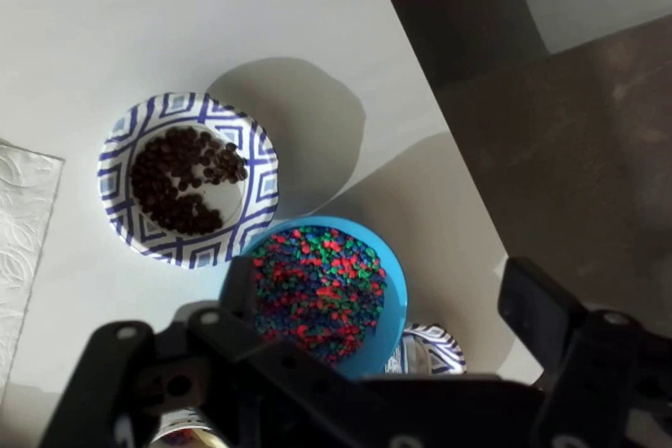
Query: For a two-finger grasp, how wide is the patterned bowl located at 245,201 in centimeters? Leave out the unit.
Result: 14.9
